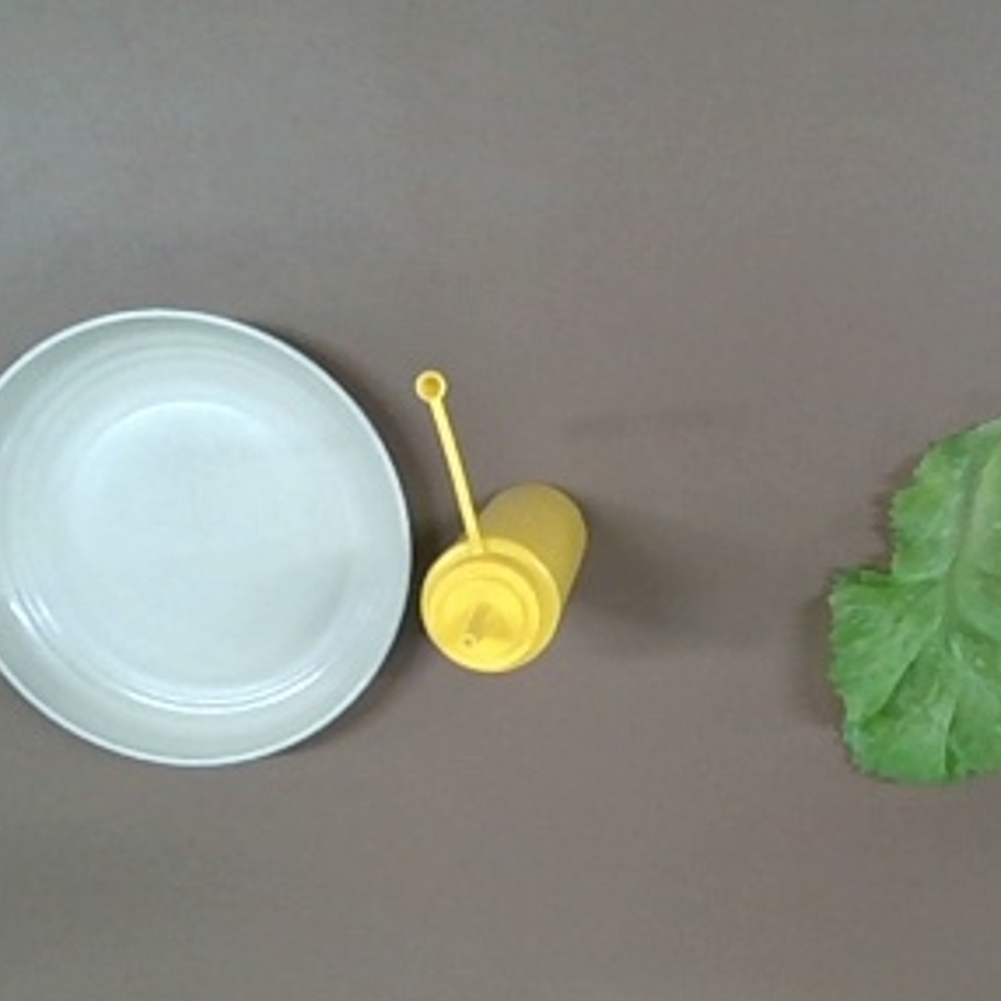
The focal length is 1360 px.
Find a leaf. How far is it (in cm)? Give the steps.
Position in the image: (953, 649)
Edges: (910, 483), (987, 770)
Size in pixels = sqrt((987 - 910)^2 + (770 - 483)^2) = 297 px
True size: about 13.7 cm
Distance = focal length * true size / size in pixels = 1360 * 13.7 / 297 = 62.7 cm
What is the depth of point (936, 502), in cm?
58.8
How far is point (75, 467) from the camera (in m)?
0.589
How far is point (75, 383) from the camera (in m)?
0.575
